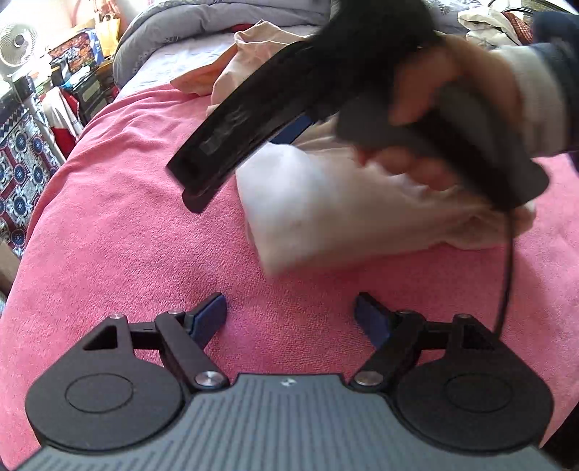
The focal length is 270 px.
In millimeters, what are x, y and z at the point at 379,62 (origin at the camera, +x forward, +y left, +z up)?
(87, -35, 68)

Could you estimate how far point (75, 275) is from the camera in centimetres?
14.8

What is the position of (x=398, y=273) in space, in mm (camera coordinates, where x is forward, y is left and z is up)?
(159, -67, -23)

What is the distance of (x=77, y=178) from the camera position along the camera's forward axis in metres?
0.215

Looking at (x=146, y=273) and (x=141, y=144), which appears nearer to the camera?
(x=146, y=273)

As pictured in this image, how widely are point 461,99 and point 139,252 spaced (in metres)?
0.207

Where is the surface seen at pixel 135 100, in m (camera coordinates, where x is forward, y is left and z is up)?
(0.329, 0.239, 0.208)

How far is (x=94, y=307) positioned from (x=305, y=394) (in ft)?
0.503

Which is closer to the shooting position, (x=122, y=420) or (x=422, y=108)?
(x=122, y=420)

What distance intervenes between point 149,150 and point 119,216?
0.098 metres

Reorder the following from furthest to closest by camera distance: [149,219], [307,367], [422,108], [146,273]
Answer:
[149,219] → [146,273] → [307,367] → [422,108]

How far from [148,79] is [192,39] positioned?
1.152 ft

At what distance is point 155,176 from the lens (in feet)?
0.719

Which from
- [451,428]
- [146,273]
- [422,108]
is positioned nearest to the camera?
[451,428]

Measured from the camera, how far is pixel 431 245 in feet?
0.558

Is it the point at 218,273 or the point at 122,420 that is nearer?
the point at 122,420

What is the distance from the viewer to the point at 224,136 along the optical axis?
4.12 inches

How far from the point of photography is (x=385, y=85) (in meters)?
0.094

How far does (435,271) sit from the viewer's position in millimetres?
159

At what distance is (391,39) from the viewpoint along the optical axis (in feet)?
0.256

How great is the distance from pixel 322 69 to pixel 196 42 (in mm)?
805

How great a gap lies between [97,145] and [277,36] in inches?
10.58

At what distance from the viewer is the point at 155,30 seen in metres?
0.593
